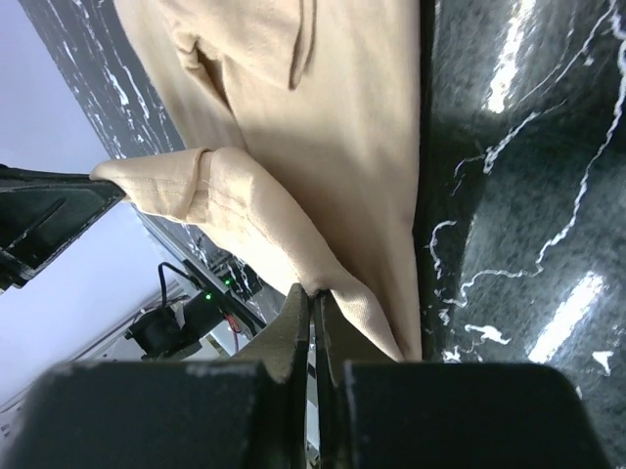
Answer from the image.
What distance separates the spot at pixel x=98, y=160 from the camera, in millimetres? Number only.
690

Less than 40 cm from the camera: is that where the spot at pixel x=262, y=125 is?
Yes.

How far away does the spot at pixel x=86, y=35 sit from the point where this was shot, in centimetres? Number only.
36.4

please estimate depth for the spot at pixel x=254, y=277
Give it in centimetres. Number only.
44.0

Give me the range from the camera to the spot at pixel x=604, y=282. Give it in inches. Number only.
4.9

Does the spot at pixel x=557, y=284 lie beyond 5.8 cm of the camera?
Yes.

